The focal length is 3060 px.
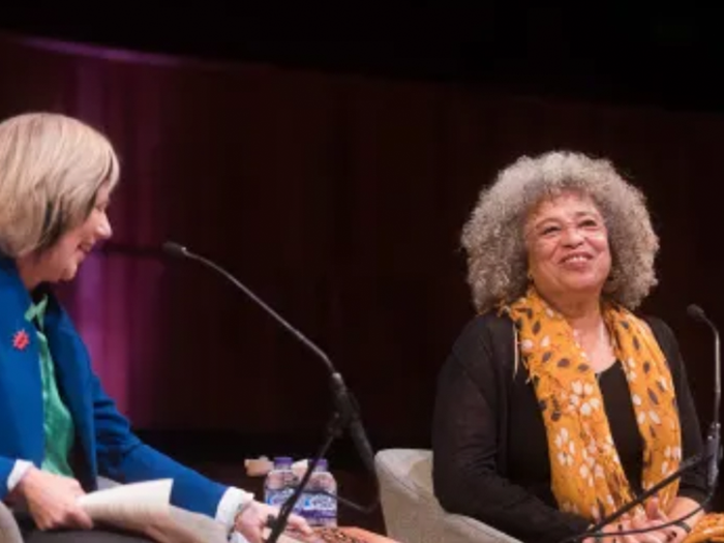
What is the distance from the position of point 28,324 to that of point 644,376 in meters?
2.16

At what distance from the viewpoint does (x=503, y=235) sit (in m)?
6.81

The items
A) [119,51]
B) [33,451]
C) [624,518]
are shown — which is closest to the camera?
[33,451]

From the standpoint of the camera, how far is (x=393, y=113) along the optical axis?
1404 centimetres

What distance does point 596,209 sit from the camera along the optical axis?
6.75 metres

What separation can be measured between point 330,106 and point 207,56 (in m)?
1.00

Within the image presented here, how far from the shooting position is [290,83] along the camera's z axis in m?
13.6

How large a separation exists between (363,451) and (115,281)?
8.36 metres

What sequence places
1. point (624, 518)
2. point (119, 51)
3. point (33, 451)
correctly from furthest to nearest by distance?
point (119, 51), point (624, 518), point (33, 451)

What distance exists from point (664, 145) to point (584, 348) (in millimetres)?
8355

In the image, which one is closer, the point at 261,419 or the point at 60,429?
the point at 60,429

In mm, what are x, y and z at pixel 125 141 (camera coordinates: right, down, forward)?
(-1001, -552, 12960)

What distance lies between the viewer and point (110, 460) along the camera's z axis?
17.3 ft

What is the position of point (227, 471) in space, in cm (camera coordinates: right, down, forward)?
(-55, 81, 1242)

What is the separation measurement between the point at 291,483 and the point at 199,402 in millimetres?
6106

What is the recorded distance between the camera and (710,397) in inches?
601

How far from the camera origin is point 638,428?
254 inches

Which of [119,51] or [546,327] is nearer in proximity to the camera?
[546,327]

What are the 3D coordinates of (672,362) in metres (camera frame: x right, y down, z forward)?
(0.69, 0.20, 6.84)

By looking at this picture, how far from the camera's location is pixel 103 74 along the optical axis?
42.1ft

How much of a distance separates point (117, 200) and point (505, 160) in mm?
2234

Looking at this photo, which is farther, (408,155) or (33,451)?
(408,155)

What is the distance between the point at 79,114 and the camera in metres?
12.6
